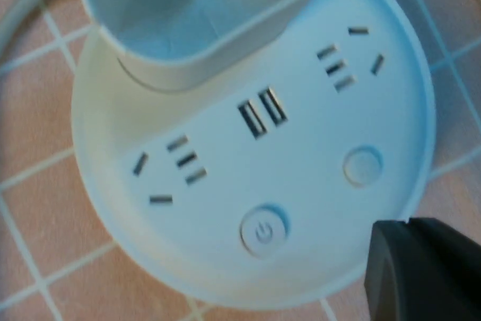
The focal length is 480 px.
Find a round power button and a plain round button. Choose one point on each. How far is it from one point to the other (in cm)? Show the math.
Round power button: pixel (264, 230), depth: about 16.3 cm
Plain round button: pixel (362, 165), depth: about 17.1 cm
Offset in the image plane: about 4.2 cm
Depth offset = 17.1 - 16.3 = 0.8 cm
Straight-line distance = sqrt(offset in the image plane^2 + depth offset^2) = sqrt(4.2^2 + 0.8^2) = 4.3 cm
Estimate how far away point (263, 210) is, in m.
0.163
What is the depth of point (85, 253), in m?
0.182
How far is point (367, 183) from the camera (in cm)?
17.1
